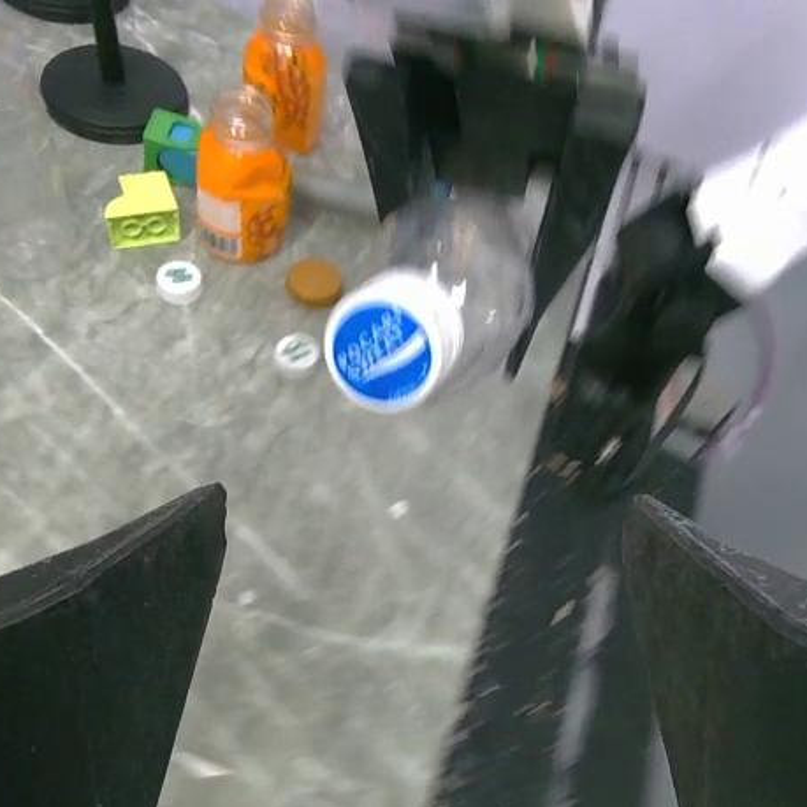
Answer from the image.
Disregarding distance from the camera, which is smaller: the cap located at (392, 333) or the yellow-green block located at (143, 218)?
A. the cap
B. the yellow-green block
A. the cap
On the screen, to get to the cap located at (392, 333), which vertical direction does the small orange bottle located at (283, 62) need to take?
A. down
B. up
A. down
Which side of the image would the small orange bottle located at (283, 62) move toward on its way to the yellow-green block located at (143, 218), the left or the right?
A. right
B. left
B. left
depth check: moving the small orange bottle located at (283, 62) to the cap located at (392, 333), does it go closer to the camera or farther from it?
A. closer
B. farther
A. closer
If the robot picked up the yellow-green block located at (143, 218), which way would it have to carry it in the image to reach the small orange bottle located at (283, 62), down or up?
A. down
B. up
B. up
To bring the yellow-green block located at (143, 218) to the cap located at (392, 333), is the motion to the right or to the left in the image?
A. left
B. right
B. right
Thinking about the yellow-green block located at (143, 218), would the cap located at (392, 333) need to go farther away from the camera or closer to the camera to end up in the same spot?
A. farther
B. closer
A. farther
